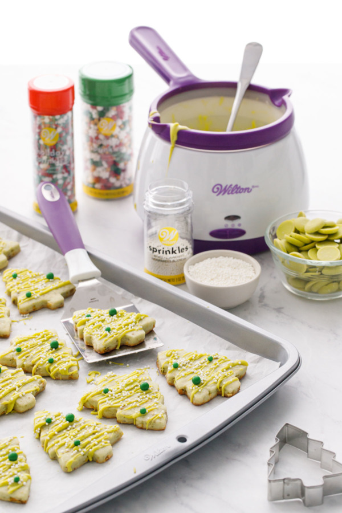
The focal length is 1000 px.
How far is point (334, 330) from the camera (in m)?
0.919
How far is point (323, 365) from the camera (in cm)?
87.8
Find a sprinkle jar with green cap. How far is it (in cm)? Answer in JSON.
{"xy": [106, 129], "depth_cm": 105.7}
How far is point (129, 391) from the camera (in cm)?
83.3
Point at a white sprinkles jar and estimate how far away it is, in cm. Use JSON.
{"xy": [167, 229], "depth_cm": 94.7}
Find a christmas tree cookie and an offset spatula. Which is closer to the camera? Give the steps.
Christmas tree cookie: pixel (201, 373), depth: about 84.6 cm
Offset spatula: pixel (83, 274), depth: about 95.2 cm
Comparison: 84.6 < 95.2
Answer: christmas tree cookie
